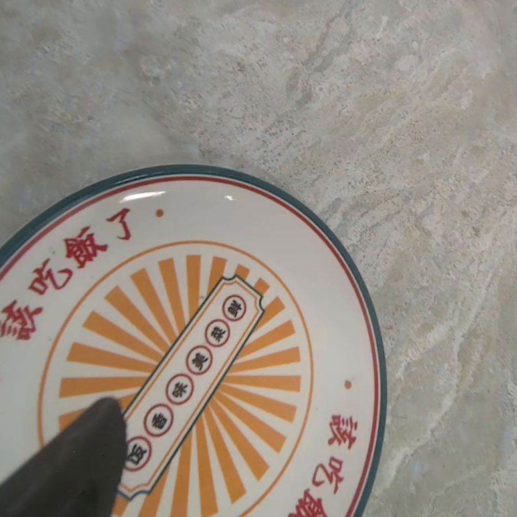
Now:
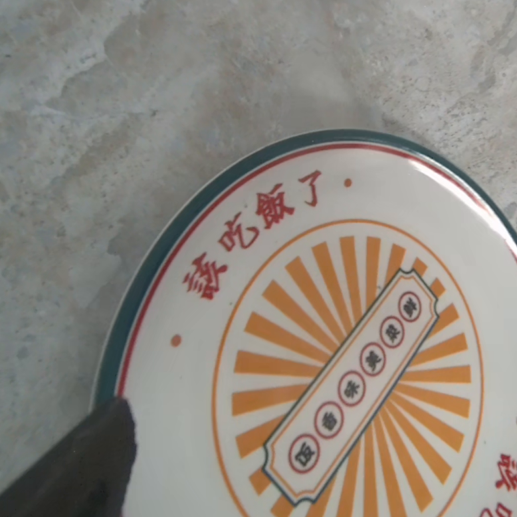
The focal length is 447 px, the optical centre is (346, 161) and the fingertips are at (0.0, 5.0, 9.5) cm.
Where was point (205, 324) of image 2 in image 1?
[24, 362]
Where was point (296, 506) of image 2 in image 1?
[131, 500]
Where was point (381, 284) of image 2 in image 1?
[203, 294]
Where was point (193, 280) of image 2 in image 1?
[5, 326]
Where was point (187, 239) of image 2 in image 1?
out of view
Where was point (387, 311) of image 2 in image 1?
[212, 316]
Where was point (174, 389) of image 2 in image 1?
out of view
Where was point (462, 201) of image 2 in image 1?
[273, 209]
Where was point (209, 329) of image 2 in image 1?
[29, 366]
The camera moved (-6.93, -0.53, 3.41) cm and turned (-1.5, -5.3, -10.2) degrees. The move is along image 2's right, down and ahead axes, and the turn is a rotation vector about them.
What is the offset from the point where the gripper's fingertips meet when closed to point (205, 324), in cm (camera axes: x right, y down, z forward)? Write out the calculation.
In image 1: (24, 362)
Lens distortion: small
Without the rotation = (24, 362) rotated by (1.5, 5.3, 10.2) degrees = (59, 284)
Shift in x = 59 - 205 = -146 px
Pixels from centre = 59 - 346 = -287 px
Depth = (focal length * move right - pixels from centre * move ahead) / shift = (447 * (-6.93) - (-287) * 3.41) / (-146) = (-3097.71 - (-978.67)) / (-146) = -2119.04 / (-146) = 14.5 cm
Right of the camera: about -4.6 cm
Down from the camera: about 5.0 cm
Offset = (right, down, depth) - fingertips = (-4.6, 5.0, 14.5) - (0.0, 5.0, 9.5) = (-4.6, 0.0, 5.0) cm
Would the fingertips close on that exact spot? no
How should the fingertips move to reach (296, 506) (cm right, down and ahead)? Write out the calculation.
In image 1: (131, 500)
Lens distortion: small
Without the rotation = (131, 500) rotated by (1.5, 5.3, 10.2) degrees = (132, 431)
Shift in x = 132 - 296 = -164 px
Pixels from centre = 132 - 346 = -214 px
Depth = (focal length * move right - pixels from centre * move ahead) / shift = (447 * (-6.93) - (-214) * 3.41) / (-164) = (-3097.71 - (-729.74)) / (-164) = -2367.97 / (-164) = 14.4 cm
Right of the camera: about -1.6 cm
Down from the camera: about 10.4 cm
Offset = (right, down, depth) - fingertips = (-1.6, 10.4, 14.4) - (0.0, 5.0, 9.5) = (-1.6, 5.4, 4.9) cm
Would the fingertips close on that exact spot? no
